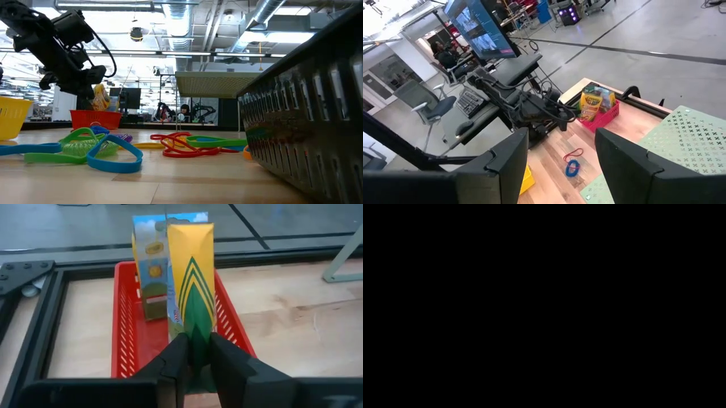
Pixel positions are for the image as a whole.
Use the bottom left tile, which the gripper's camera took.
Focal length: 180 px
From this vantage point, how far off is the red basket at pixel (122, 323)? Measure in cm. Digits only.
17.3
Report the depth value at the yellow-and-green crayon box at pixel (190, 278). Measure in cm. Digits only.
9.4
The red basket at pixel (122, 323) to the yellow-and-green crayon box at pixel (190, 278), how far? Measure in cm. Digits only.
10.4
